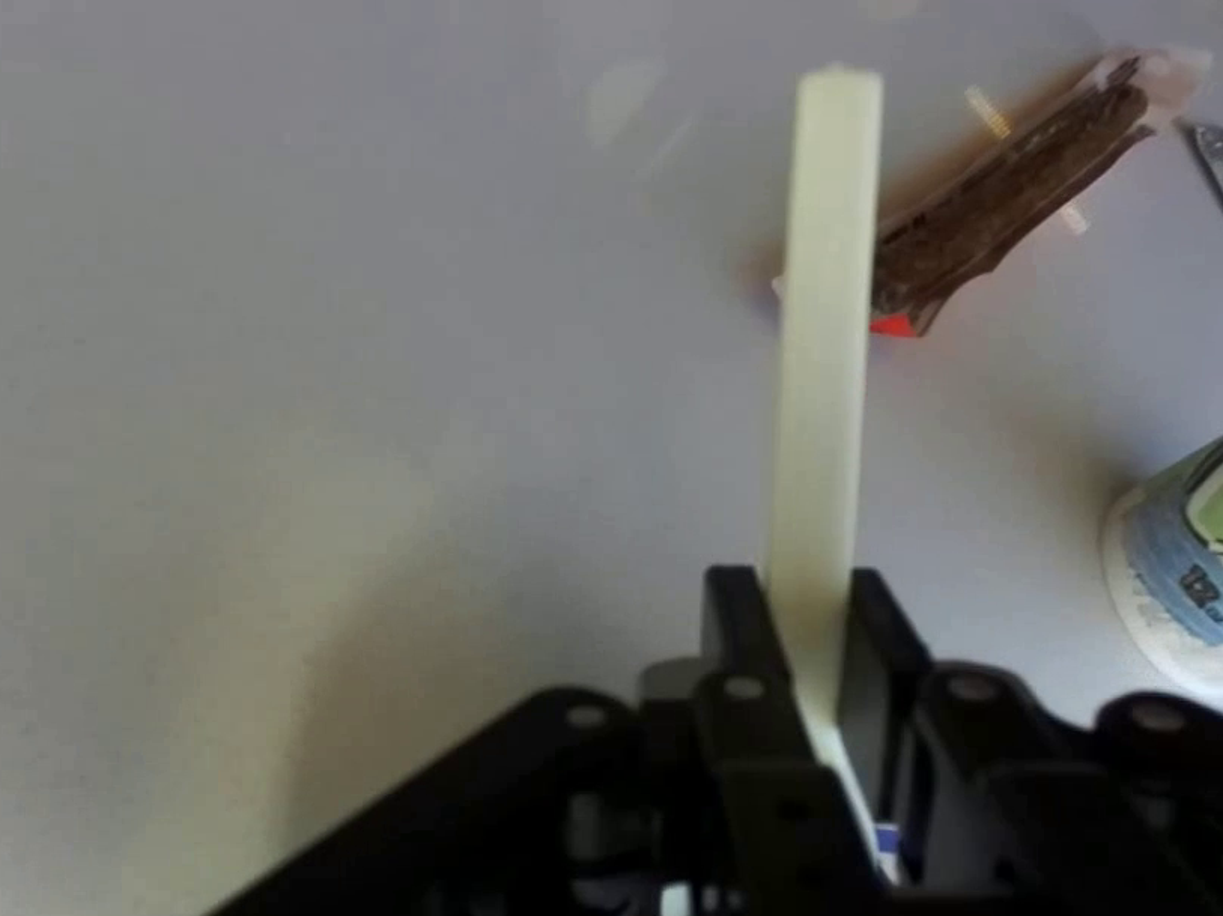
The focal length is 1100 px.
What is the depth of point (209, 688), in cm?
17.0
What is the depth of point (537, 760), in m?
0.11
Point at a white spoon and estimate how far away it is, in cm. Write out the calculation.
Pixel: (829, 286)
Edges: (774, 423), (863, 427)
Span in pixels = sqrt((863 - 774)**2 + (427 - 423)**2) = 89 px
Actual span ~ 1.3 cm
Depth = focal length * actual span / span in pixels = 1100 * 1.3 / 89 = 16.1 cm
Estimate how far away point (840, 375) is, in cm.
15.0
